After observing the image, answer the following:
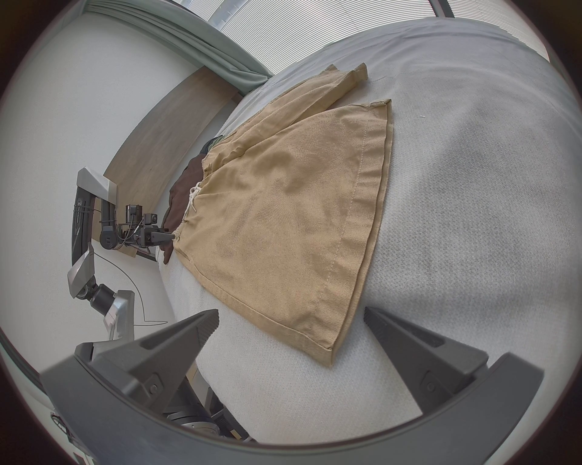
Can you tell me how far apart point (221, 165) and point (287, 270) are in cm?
28.2

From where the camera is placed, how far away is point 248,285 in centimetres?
14.3

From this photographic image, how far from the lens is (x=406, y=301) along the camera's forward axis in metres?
0.065

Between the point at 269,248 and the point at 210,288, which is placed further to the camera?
the point at 210,288

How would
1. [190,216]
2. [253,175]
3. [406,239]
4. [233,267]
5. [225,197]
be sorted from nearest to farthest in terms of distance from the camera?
[406,239], [233,267], [253,175], [225,197], [190,216]

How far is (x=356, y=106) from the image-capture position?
13.8 cm

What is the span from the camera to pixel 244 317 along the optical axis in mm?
132

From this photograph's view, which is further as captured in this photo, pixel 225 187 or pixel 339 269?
pixel 225 187

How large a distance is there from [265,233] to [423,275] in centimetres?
13.2

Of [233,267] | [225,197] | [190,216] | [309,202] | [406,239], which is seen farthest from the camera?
[190,216]

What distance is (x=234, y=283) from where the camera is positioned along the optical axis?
6.13 inches

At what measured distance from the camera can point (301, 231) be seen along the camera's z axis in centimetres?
12.9

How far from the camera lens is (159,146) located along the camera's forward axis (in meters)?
0.728

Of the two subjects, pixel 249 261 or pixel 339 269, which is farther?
pixel 249 261

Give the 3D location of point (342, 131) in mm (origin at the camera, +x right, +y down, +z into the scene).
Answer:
(54, -103, 138)

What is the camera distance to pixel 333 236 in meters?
0.109

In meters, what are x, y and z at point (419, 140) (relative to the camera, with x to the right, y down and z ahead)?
(0.100, -0.071, 0.088)

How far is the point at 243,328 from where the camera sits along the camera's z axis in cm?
12.8

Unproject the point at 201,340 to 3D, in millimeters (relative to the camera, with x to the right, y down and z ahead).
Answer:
(-47, 57, 66)

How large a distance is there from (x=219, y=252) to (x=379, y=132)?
0.222 meters

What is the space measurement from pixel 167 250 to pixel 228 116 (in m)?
1.128

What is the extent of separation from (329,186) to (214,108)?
4.439ft
